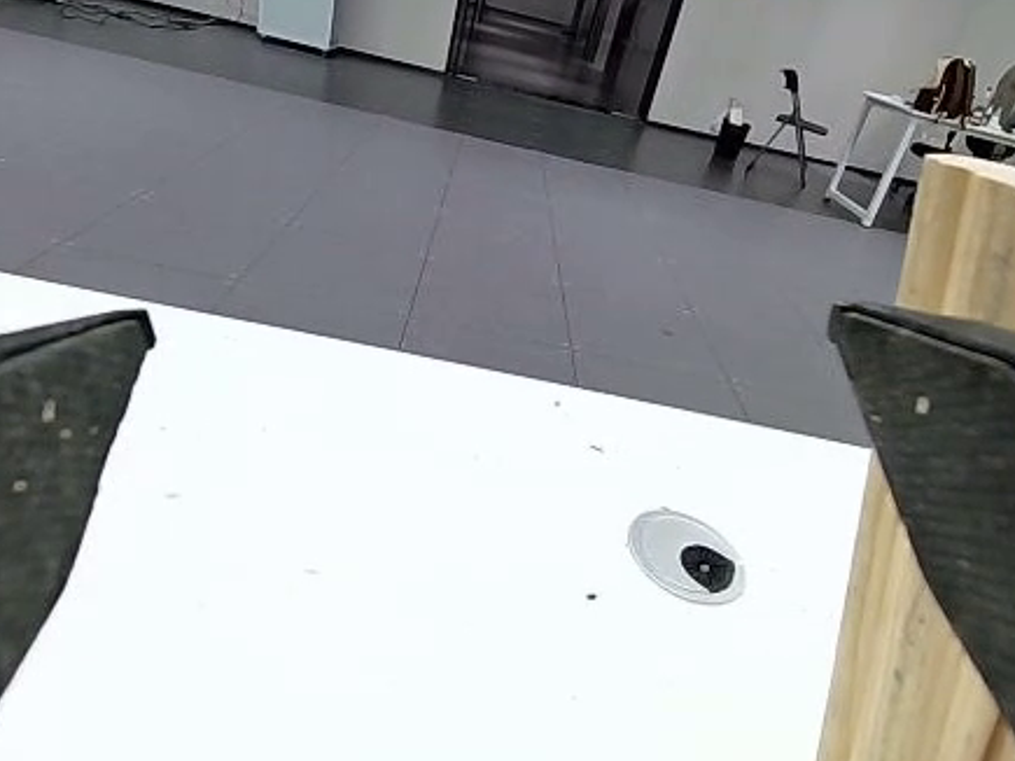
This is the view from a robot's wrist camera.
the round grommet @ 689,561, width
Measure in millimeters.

62 mm

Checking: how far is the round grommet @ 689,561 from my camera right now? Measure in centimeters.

36.9 cm

